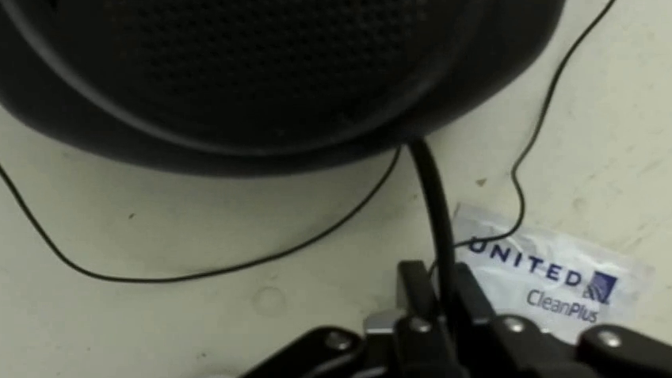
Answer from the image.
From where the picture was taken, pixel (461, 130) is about 16.4 cm away.
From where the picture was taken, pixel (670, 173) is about 17.0 cm away.
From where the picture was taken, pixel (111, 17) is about 10.9 cm away.
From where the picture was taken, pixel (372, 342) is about 12.8 cm away.
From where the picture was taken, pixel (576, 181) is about 16.9 cm away.
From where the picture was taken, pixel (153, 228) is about 16.5 cm away.
